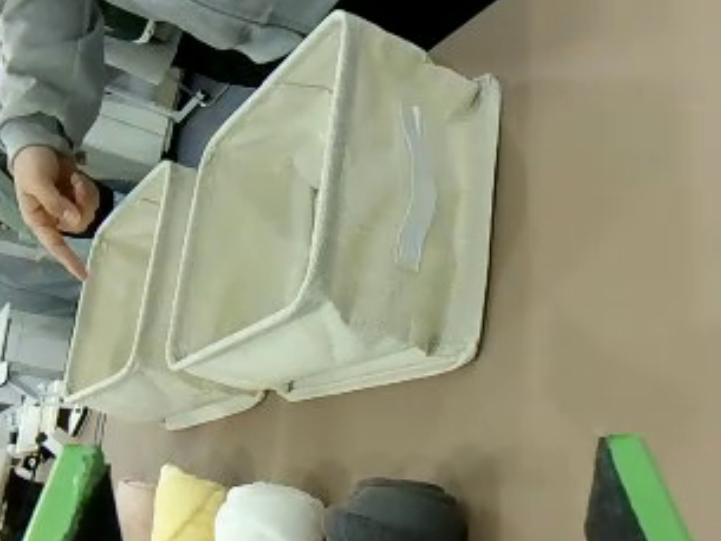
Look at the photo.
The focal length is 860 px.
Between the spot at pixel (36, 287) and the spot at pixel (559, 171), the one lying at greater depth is the spot at pixel (36, 287).
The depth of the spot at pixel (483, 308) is 55.4 cm.
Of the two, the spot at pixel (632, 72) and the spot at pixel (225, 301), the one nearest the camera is the spot at pixel (632, 72).
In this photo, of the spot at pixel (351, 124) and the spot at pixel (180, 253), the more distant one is the spot at pixel (180, 253).
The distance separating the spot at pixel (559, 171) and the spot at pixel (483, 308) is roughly 10.1 cm.
